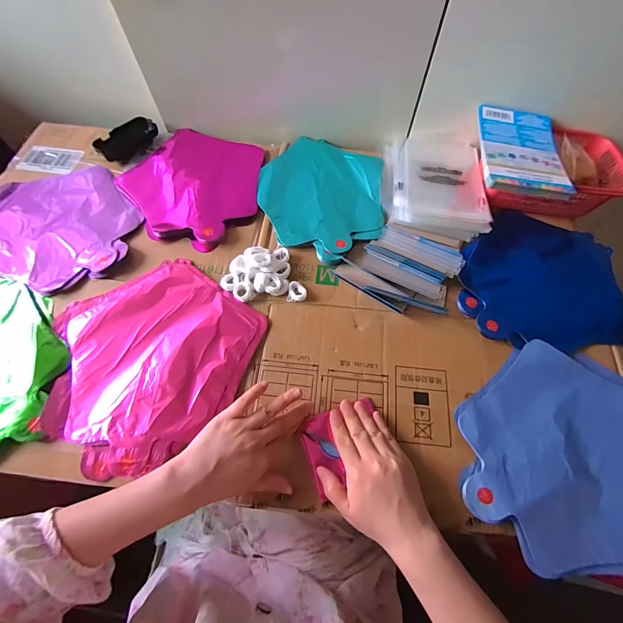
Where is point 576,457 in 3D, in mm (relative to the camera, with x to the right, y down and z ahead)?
(307, 168, 395)

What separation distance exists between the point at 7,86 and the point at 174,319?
3.255 feet

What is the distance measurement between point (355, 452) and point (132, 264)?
410mm

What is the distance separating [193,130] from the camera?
63.5cm

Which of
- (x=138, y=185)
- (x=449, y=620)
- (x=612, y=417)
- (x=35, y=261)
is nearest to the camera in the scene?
(x=449, y=620)

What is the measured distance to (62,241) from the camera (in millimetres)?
510

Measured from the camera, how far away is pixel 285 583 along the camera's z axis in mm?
424

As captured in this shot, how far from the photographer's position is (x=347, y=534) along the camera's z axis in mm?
466

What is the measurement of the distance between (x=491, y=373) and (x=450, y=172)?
33.7 centimetres

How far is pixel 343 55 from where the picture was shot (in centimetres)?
56.6

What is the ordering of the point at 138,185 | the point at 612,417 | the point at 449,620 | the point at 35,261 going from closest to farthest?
the point at 449,620 < the point at 612,417 < the point at 35,261 < the point at 138,185

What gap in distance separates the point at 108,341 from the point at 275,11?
57.6cm

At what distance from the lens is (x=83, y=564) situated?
0.975ft

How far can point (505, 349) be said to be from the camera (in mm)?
446

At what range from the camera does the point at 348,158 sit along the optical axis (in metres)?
0.592

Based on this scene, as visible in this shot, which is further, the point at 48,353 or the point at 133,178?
the point at 133,178

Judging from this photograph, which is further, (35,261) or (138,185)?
(138,185)

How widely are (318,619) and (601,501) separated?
13.19 inches

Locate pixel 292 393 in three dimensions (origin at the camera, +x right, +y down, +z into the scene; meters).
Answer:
(-0.021, 0.092, 0.387)

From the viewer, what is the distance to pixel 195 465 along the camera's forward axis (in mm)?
339

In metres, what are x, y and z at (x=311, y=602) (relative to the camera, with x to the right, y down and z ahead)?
(0.000, 0.326, 0.397)

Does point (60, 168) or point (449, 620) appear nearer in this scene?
point (449, 620)

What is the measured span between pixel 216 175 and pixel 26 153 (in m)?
0.389
